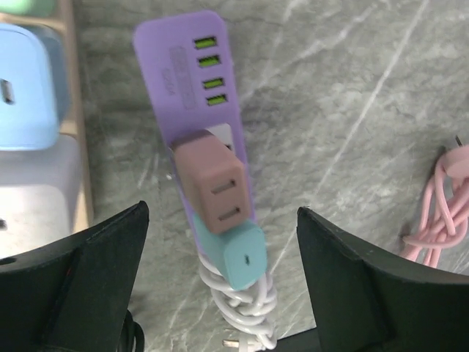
<question>Which should be considered farther from the gripper's fingertips, the brown-pink adapter or the socket?
[1] the socket
[2] the brown-pink adapter</question>
<answer>[1]</answer>
<question>Choose one: which is farther from the gripper's fingertips, the light-blue plug at pixel x=26, y=84 or the teal plug at pixel x=242, y=254?
[1] the light-blue plug
[2] the teal plug</question>
<answer>[1]</answer>
